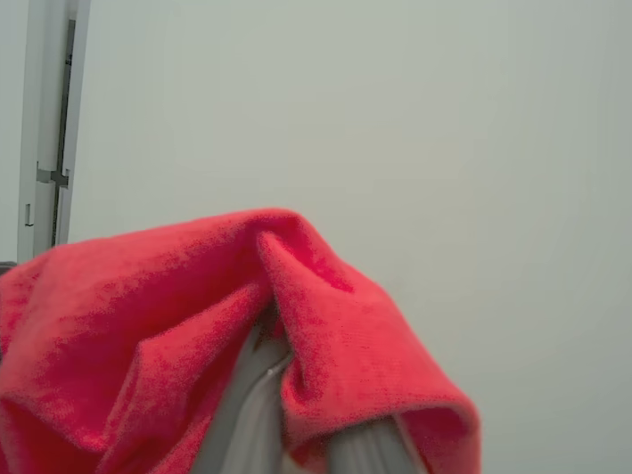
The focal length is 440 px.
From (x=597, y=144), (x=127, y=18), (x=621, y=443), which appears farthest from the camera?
(x=127, y=18)

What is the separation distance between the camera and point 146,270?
105mm

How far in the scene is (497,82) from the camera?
527 mm

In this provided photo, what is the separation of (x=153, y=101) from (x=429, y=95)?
0.401 meters

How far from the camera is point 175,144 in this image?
66.1cm

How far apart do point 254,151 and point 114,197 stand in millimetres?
271

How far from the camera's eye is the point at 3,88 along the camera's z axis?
0.547 metres

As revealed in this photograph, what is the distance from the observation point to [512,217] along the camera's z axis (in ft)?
1.820

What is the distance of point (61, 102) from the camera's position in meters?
0.676

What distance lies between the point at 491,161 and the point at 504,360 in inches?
10.30

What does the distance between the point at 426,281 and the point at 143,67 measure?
0.520 metres

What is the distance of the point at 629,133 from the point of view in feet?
1.650

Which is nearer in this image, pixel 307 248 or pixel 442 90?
pixel 307 248

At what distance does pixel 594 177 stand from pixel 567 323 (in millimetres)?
182

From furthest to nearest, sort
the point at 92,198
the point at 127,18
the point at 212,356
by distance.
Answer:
the point at 92,198 > the point at 127,18 > the point at 212,356

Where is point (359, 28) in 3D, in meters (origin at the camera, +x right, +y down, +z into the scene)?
(0.054, -0.259, 0.554)

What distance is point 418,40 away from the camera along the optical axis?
0.539 m

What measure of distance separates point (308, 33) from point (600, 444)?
652 millimetres

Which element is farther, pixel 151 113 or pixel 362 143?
pixel 151 113

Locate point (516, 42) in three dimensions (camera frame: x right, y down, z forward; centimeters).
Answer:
(22.7, -22.1, 51.2)

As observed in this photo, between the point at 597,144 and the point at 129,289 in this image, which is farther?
the point at 597,144

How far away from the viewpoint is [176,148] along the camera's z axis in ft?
2.176

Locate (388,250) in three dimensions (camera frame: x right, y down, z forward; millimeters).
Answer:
(98, 20, 607)
